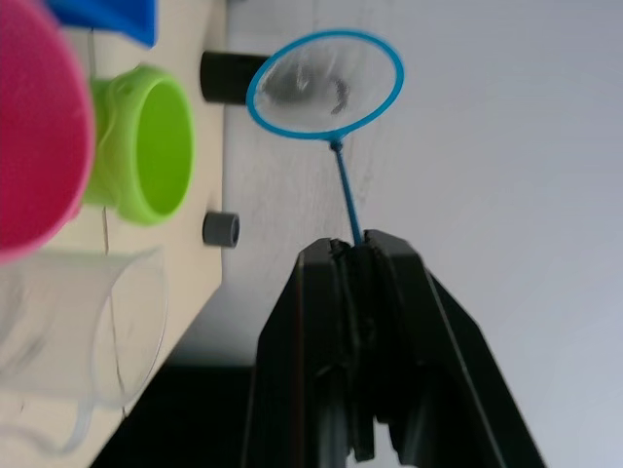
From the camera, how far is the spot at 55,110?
roughly 19.1 centimeters
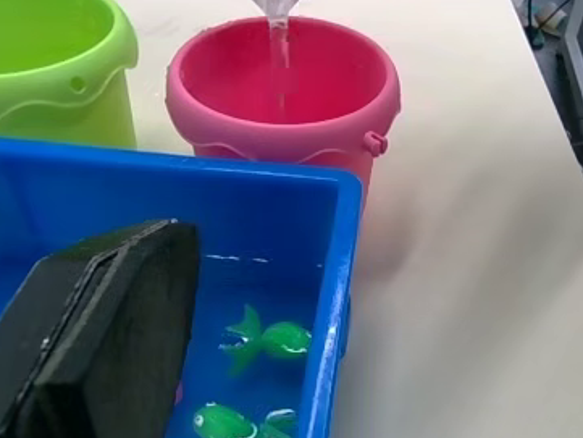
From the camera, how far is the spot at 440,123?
roughly 44.2 centimeters
